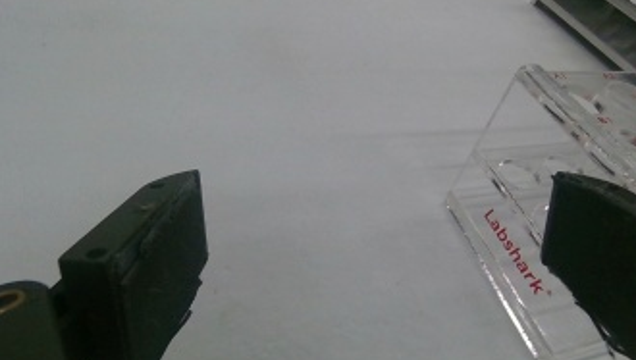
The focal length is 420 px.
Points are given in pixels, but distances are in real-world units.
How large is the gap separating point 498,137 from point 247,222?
105 mm

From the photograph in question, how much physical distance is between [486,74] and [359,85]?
0.098 meters

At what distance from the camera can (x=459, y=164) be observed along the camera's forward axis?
21.4 centimetres

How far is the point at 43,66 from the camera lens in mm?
212

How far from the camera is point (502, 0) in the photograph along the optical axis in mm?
377

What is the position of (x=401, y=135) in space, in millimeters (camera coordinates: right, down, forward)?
(45, -23, 221)

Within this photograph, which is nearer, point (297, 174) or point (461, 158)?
point (297, 174)

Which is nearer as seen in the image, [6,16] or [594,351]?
[594,351]

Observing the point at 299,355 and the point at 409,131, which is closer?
the point at 299,355

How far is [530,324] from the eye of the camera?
14.9 cm

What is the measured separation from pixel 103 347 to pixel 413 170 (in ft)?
0.536

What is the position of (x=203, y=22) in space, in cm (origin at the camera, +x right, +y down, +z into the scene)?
(-7.2, -9.9, 26.6)

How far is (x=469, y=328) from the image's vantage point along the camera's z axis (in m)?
0.151

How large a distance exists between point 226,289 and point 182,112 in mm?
98

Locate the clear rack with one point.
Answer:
[635,149]

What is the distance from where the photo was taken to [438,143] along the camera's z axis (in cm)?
22.1

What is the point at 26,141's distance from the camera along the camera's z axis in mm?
177

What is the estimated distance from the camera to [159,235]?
73 millimetres
